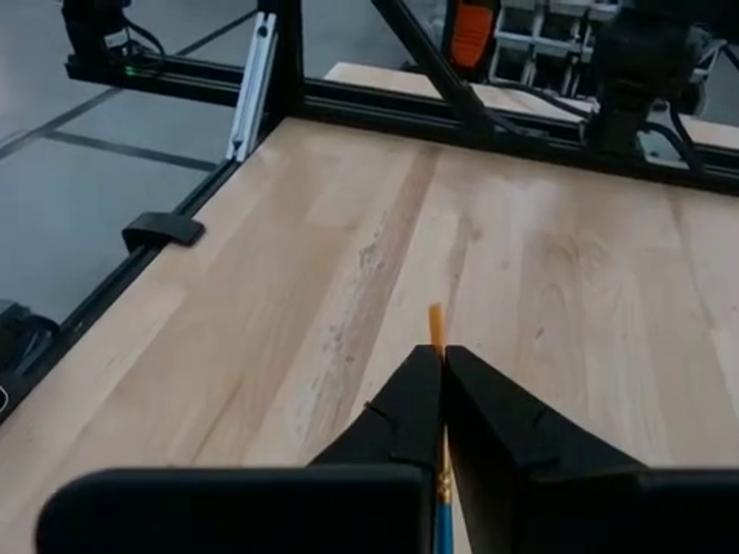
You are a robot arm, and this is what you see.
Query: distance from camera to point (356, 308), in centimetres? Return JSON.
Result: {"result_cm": 35.9}
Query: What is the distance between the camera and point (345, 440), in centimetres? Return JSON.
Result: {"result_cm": 6.5}
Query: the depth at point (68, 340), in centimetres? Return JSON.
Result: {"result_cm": 32.7}
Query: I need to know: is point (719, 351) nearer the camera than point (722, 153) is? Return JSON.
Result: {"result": true}
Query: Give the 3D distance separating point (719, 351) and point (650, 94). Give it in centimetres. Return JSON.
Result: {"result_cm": 26.6}
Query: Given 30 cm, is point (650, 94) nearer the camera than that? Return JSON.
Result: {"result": false}
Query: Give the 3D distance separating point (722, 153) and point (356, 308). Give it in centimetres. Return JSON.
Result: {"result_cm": 45.6}
